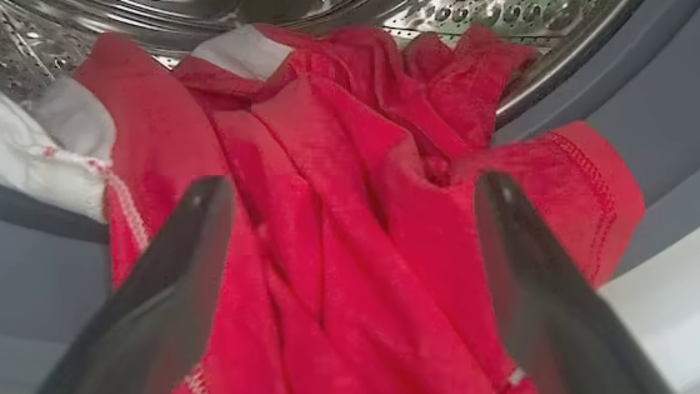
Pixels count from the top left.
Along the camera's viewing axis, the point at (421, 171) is 0.203 m out.
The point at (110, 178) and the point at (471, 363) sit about 0.127 m from each other.
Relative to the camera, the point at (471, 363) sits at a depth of 0.182 m.
